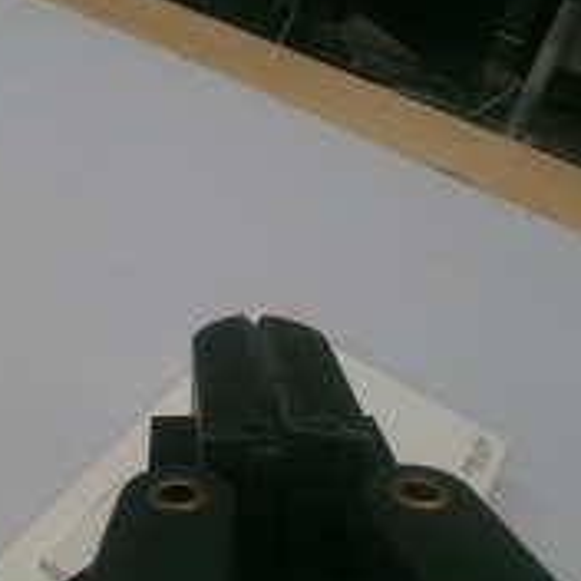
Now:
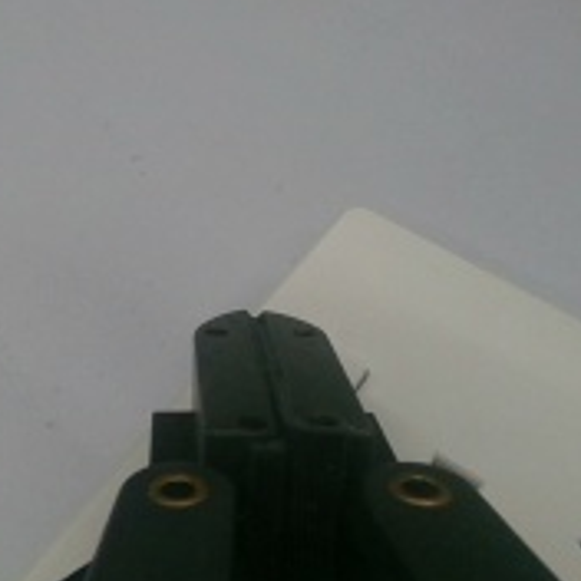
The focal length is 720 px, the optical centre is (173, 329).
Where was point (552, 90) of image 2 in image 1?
[406, 237]
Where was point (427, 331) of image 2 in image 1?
hidden
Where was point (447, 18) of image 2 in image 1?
[337, 185]
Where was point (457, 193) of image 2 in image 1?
[334, 303]
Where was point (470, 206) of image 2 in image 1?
[342, 312]
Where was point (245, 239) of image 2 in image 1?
[189, 328]
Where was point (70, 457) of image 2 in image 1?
[70, 459]
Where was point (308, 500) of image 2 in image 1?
on the gripper
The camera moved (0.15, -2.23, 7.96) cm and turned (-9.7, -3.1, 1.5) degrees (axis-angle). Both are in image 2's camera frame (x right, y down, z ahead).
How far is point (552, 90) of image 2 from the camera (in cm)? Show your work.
Same point in image 1: (406, 237)
Lens distortion: small
Without the rotation = (406, 237) rotated by (9.7, 3.1, -1.5) degrees = (456, 99)
Disparity in x = 456 − 552 = -96 px
Pixels from centre = 456 − 173 = 283 px
Depth = (focal length × move right − pixels from centre × move ahead) ÷ disparity = (720 × 0.15 − 283 × 7.96) ÷ (-96) = (108 − 2252.68) ÷ (-96) = -2144.68 ÷ (-96) = 22.3 cm
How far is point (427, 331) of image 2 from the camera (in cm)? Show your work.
Same point in image 1: hidden, so can't triangulate
Depth by eye ≈ 13.2 cm
